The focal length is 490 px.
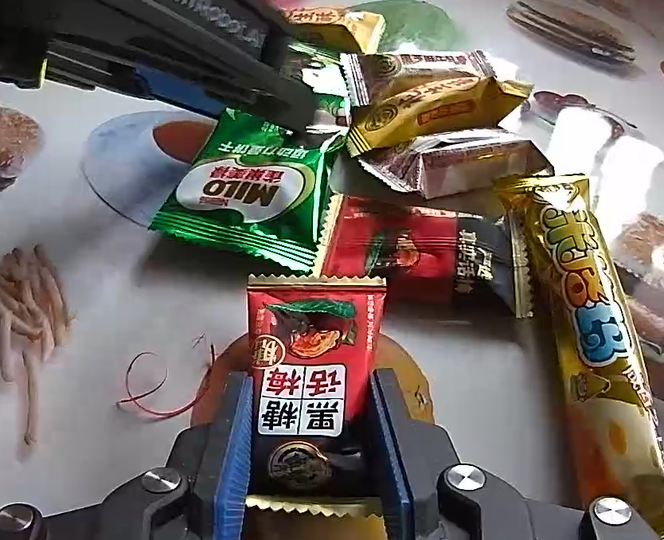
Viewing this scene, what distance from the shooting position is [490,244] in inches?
5.75

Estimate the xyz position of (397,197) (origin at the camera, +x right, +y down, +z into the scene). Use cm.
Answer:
(2.3, -2.6, 17.2)

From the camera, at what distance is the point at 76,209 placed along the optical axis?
0.172 metres

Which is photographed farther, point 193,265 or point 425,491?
point 193,265

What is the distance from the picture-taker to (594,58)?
25.1cm

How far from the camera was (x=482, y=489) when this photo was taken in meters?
0.074

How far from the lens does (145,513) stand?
2.64 inches

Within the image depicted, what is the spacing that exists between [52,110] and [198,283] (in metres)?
0.148

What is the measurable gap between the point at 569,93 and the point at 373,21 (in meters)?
0.110

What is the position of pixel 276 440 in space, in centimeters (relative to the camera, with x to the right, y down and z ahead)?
(-1.2, 3.9, 10.6)

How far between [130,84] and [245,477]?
13.9cm

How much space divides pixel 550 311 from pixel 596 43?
0.771 feet

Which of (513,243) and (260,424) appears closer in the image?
(260,424)

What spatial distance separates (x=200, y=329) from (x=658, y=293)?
158 mm

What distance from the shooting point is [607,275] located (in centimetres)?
12.6

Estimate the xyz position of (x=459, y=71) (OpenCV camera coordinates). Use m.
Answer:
(0.056, -0.085, 0.195)

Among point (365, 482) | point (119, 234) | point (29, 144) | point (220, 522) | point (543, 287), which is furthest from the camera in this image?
point (29, 144)

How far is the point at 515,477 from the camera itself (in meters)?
0.115

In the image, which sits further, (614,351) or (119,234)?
(119,234)

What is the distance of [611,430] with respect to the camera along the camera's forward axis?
0.331ft

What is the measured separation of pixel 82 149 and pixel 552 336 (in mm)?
201

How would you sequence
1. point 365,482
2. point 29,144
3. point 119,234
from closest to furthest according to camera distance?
point 365,482, point 119,234, point 29,144

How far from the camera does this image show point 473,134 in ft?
0.555
